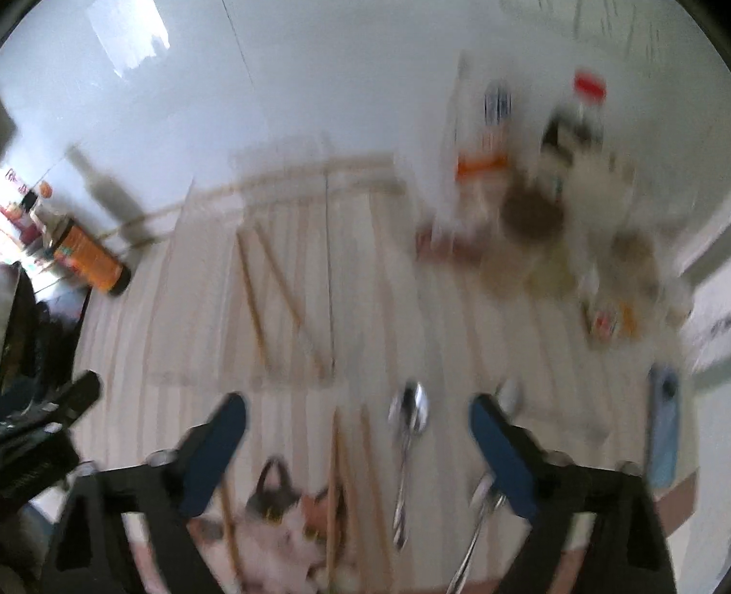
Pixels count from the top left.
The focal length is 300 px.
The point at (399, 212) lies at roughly 36cm from the camera.
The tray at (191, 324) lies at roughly 32cm from the camera.
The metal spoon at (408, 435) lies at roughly 24cm from the camera.
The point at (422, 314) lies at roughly 30cm from the camera.
